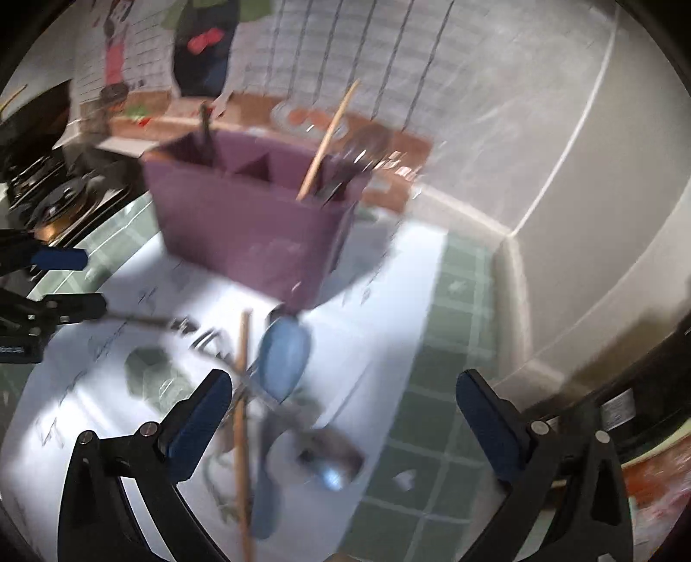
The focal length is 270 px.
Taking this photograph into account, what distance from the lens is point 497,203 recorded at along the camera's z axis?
11.11 inches

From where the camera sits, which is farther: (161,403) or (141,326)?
(141,326)

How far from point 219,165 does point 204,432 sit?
237 millimetres

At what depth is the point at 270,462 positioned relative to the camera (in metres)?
0.142

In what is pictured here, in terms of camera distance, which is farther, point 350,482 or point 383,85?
point 383,85

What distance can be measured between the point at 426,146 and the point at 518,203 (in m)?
0.136

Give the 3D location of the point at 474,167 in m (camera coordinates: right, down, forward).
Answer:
(0.155, -0.150, 0.265)

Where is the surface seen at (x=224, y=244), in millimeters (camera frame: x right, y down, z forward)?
(-93, -38, 190)

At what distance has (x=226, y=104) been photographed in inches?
12.23

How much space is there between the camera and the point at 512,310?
22.1 centimetres

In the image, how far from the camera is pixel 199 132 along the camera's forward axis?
0.198 m

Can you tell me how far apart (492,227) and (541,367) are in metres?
0.198

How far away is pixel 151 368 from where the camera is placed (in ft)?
0.524

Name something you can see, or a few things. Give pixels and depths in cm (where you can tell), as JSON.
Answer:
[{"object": "pale wall", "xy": [561, 172]}, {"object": "purple caddy", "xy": [245, 225], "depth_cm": 16.9}, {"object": "stove burner", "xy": [60, 202]}, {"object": "blue spoon", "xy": [283, 359], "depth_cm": 18.0}, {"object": "wooden chopstick", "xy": [242, 415], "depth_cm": 16.0}]

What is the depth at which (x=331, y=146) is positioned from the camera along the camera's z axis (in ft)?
1.029

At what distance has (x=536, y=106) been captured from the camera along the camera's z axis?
178 millimetres

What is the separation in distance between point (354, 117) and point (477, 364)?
305 mm

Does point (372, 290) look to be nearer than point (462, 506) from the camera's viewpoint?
No
